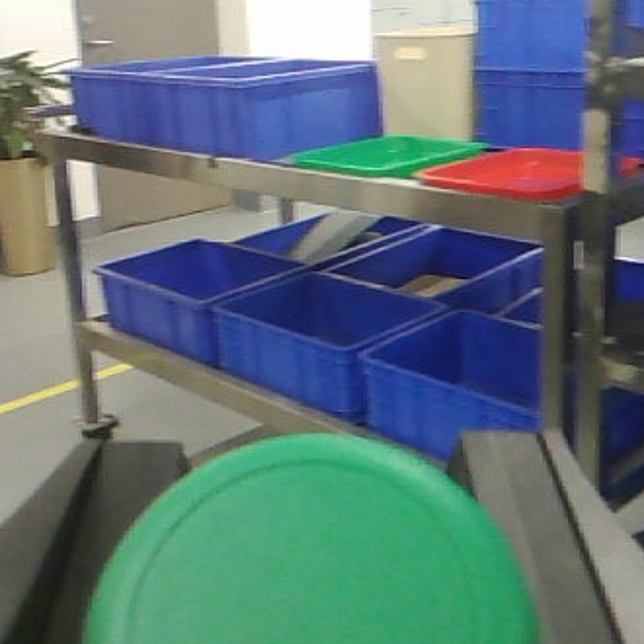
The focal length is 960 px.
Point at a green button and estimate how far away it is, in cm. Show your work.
Pixel: (313, 631)
Opposite edges: (92, 600), (529, 600)
Span in the image = 529 - 92 = 437 px
Physical span ≈ 3.2 cm
Distance = focal length · physical span / span in the image = 960 · 3.2 / 437 = 7.0 cm
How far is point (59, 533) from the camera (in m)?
0.092
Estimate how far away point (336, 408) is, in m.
1.861
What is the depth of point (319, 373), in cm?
188.2
